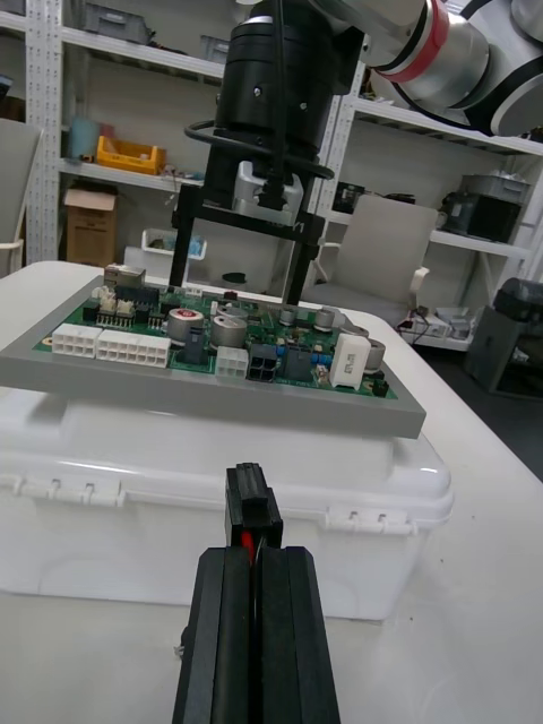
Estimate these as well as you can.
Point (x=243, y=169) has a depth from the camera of 26.8 centimetres.
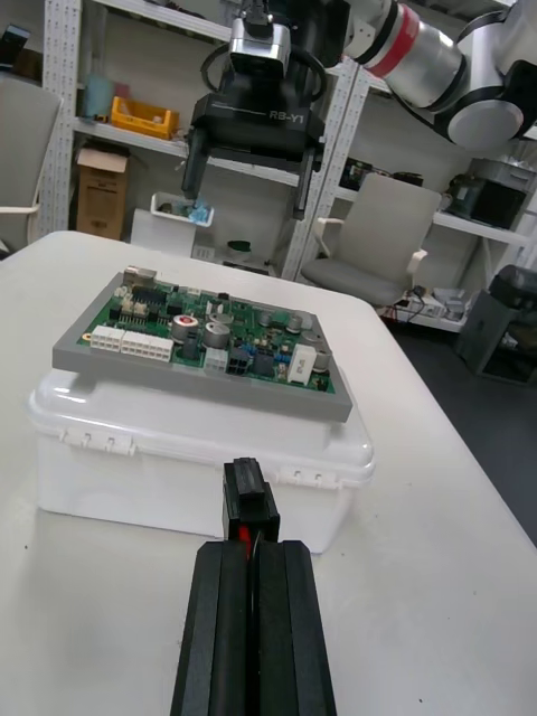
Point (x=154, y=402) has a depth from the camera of 28.9 centimetres.
